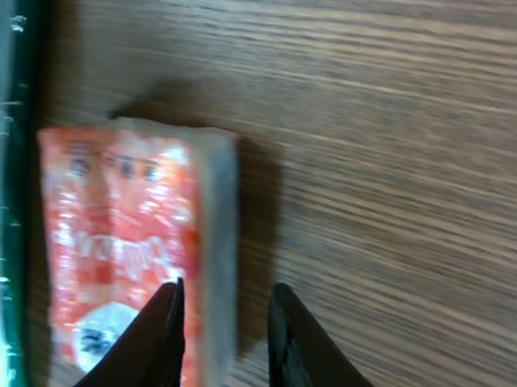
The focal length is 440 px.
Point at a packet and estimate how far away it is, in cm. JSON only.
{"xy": [138, 184], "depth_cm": 11.0}
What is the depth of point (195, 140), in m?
0.108
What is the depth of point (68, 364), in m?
0.171
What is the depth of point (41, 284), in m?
0.172
